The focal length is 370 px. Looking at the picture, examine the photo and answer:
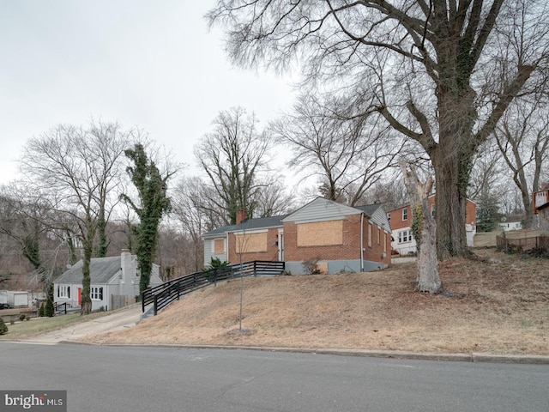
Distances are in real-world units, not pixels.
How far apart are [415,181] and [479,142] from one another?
241 centimetres

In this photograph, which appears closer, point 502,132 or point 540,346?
point 540,346

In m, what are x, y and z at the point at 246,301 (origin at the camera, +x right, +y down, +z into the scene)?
(-1.17, 4.02, 15.55)

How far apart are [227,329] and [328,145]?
9401 mm

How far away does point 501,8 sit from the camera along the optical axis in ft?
42.7

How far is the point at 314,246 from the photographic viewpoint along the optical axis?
846 inches

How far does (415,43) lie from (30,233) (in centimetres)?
2786

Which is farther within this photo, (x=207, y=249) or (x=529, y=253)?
(x=207, y=249)

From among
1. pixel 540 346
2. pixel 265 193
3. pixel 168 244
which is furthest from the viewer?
pixel 168 244

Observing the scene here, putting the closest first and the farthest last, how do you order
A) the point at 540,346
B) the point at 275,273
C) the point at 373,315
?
the point at 540,346 → the point at 373,315 → the point at 275,273

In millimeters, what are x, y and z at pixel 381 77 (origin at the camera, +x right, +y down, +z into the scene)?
(4521, -5429, 15648)

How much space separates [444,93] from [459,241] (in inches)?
240

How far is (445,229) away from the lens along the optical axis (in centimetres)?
1567

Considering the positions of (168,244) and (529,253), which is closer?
(529,253)

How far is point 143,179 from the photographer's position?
2881 centimetres

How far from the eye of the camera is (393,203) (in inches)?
2039

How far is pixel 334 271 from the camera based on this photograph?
67.3ft

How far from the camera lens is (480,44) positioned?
14.1 meters

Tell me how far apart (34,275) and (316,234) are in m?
25.5

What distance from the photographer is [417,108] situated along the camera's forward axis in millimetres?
15523

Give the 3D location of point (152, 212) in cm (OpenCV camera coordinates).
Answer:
(-940, 49, 2844)

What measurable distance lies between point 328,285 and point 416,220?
4.63 metres

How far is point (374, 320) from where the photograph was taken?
1077 cm
